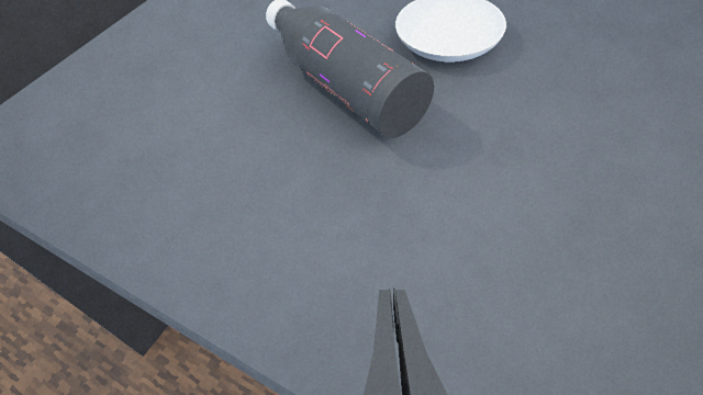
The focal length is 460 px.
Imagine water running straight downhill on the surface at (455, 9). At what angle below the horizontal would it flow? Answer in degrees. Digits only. 40
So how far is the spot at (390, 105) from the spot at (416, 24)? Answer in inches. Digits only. 6.9
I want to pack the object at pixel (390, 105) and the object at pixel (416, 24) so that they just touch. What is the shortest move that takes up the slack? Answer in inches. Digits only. 1.5
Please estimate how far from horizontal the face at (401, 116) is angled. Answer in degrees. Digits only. 90
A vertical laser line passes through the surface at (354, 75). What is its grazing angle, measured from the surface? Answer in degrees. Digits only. 44
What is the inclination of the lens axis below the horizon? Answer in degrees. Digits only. 53
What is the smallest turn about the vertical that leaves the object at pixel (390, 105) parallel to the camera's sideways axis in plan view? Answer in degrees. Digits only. 51
